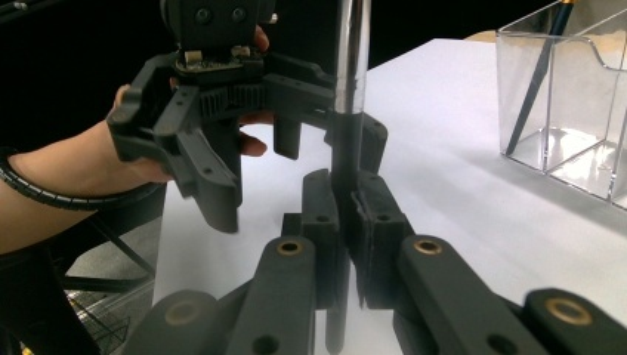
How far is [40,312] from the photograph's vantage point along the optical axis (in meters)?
0.42

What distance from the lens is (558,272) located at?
0.569ft

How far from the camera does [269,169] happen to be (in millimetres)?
377

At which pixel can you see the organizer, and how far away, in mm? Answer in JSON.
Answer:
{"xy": [570, 104], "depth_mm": 188}

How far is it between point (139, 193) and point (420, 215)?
0.22 metres

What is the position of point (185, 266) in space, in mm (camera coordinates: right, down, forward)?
(-113, 80, 284)

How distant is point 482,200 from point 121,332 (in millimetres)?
1401

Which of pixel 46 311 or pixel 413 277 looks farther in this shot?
pixel 46 311

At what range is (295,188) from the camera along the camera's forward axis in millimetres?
327

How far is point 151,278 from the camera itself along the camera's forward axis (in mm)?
1390

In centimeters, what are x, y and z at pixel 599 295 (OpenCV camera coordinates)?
(14.2, 5.9, 15.9)

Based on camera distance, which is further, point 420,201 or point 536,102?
point 420,201

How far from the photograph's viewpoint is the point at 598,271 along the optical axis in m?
0.17

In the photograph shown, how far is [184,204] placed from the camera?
37.6cm

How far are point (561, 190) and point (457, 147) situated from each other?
0.300ft

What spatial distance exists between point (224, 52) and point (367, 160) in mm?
98

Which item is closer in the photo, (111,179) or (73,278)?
(111,179)

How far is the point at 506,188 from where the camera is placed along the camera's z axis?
233 mm
